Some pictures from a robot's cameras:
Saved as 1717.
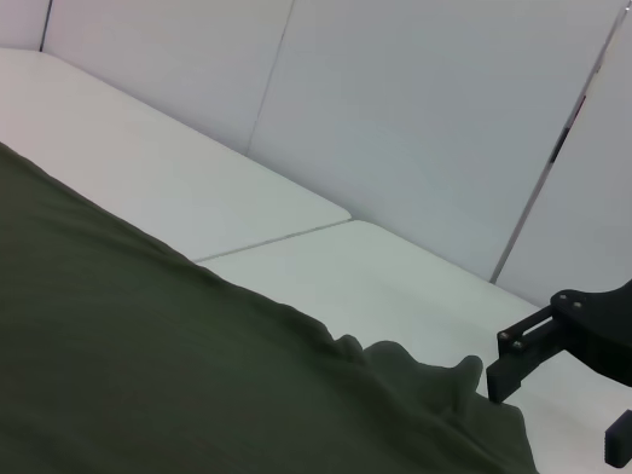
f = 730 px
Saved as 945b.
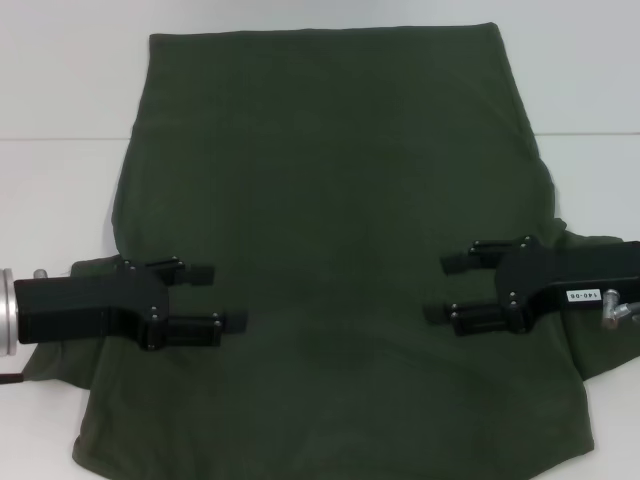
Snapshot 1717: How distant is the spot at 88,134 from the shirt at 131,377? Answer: 48.3 centimeters
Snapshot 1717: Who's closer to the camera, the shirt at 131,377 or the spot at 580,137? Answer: the shirt at 131,377
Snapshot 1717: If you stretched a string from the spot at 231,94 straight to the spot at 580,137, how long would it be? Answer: 46.6 centimeters
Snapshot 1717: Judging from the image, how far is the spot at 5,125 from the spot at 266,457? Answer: 53.4 centimeters
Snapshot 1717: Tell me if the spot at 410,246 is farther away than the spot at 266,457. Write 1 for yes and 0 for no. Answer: 1
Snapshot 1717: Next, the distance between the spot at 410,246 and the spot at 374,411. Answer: 43.1 centimeters
